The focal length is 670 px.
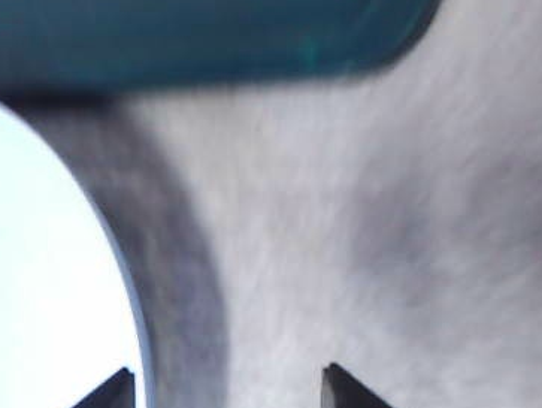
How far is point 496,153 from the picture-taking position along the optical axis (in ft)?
0.513

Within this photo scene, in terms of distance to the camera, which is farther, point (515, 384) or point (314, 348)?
point (314, 348)

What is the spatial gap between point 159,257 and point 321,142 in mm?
59

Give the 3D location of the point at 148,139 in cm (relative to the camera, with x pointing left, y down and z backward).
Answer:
(3.6, -1.9, -19.8)

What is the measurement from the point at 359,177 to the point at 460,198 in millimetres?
25

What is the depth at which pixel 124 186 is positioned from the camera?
201mm

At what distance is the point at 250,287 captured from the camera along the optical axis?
7.14 inches

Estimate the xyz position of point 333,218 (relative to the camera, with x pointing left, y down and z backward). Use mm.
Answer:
(-16, 4, -172)

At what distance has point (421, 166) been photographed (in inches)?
6.42

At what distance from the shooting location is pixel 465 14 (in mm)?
161

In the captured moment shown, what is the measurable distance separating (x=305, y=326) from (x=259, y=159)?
0.151 feet

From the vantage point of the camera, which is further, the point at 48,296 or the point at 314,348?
the point at 48,296

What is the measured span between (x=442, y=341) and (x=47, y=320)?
0.121 metres

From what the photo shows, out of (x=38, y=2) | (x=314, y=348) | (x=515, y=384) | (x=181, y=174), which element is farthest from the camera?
(x=38, y=2)

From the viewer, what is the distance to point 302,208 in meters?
0.176

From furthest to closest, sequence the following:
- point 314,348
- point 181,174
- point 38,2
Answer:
point 38,2
point 181,174
point 314,348

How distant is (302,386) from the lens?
0.569ft

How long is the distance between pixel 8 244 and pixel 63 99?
51 mm

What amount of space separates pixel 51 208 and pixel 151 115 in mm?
45

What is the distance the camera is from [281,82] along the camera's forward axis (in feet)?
0.592

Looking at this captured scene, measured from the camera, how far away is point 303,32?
172 millimetres

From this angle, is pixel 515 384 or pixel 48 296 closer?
pixel 515 384

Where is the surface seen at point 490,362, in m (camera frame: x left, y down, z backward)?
(-0.049, 0.036, -0.155)
